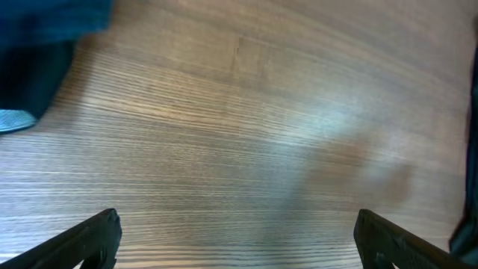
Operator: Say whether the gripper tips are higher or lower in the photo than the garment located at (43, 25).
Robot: lower
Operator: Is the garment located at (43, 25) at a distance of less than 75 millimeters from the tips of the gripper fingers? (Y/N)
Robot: N
